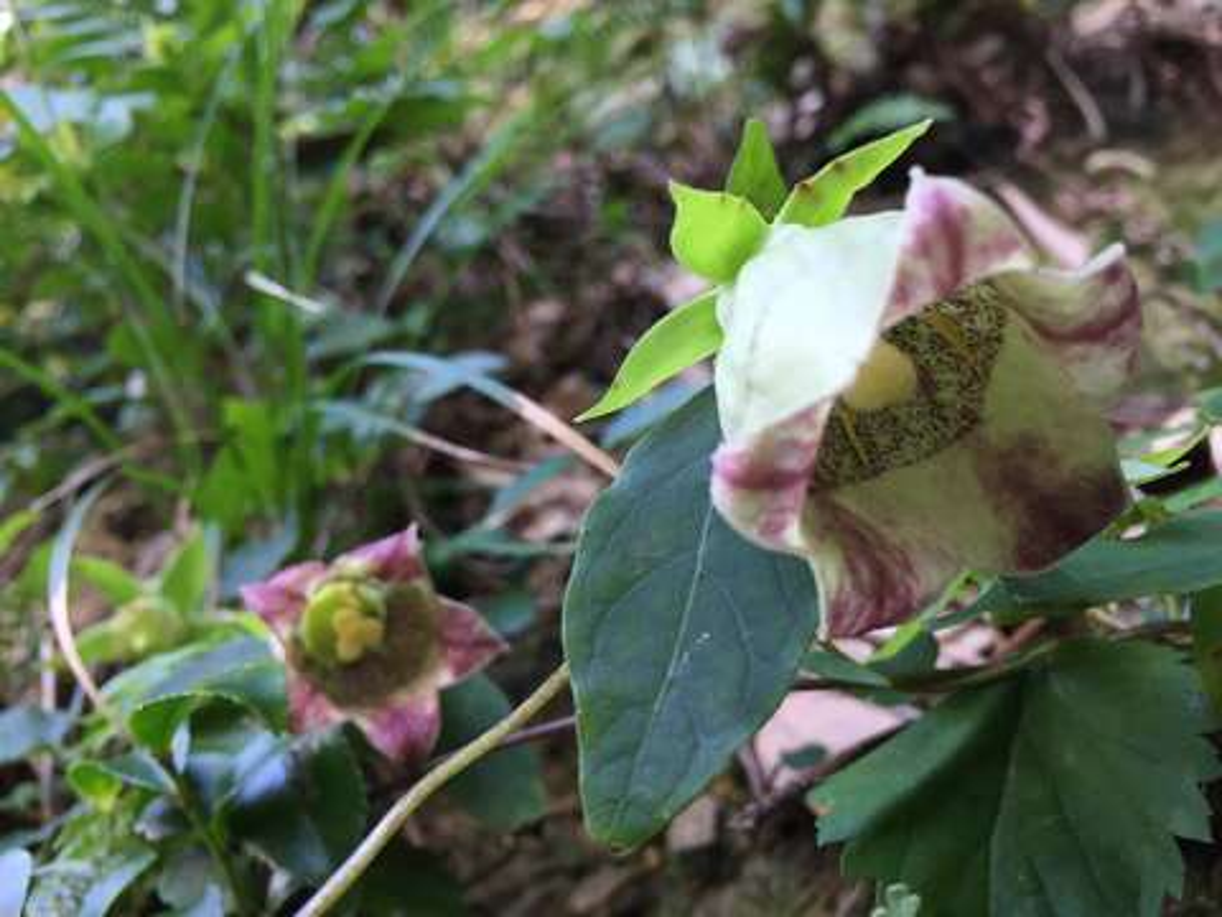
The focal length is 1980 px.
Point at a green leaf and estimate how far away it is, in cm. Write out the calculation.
Pixel: (673, 635)
Opposite edges: (637, 844), (709, 390)
Span in pixels = √((709 - 637)² + (844 - 390)²) = 460 px
True span ≈ 3.1 cm
Depth = focal length × true span / span in pixels = 1980 × 3.1 / 460 = 13.3 cm
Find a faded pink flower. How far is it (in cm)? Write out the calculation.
Pixel: (917, 398)
Opposite edges: (724, 515), (1131, 276)
Span in pixels = √((1131 - 724)² + (515 - 276)²) = 472 px
True span ≈ 3.1 cm
Depth = focal length × true span / span in pixels = 1980 × 3.1 / 472 = 13.0 cm
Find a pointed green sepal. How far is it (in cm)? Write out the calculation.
Pixel: (846, 179)
Opposite edges: (782, 222), (930, 120)
Span in pixels = √((930 - 782)² + (222 - 120)²) = 180 px
True span ≈ 1.2 cm
Depth = focal length × true span / span in pixels = 1980 × 1.2 / 180 = 13.2 cm
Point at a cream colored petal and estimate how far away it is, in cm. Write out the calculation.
Pixel: (803, 319)
Opposite edges: (724, 429), (877, 215)
Span in pixels = √((877 - 724)² + (429 - 215)²) = 263 px
True span ≈ 1.6 cm
Depth = focal length × true span / span in pixels = 1980 × 1.6 / 263 = 12.0 cm
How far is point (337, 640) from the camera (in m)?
0.18
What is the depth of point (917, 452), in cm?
13.5
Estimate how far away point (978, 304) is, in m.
0.13
